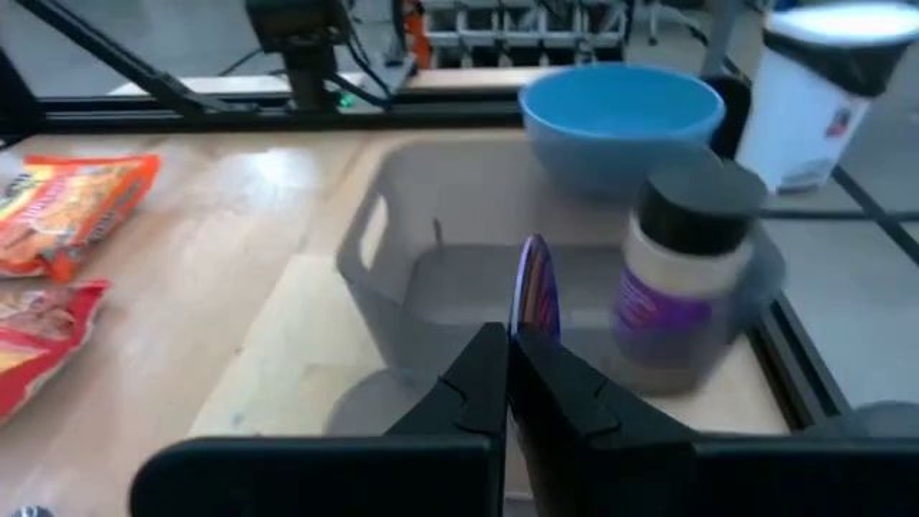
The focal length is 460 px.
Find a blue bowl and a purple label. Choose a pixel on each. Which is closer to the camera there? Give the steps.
Blue bowl: pixel (621, 119), depth: about 40.2 cm
Purple label: pixel (649, 309), depth: about 20.2 cm
Depths: 20.2 < 40.2
Closer: purple label
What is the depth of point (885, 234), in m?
1.595
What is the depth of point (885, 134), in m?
2.124
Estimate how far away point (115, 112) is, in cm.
54.9
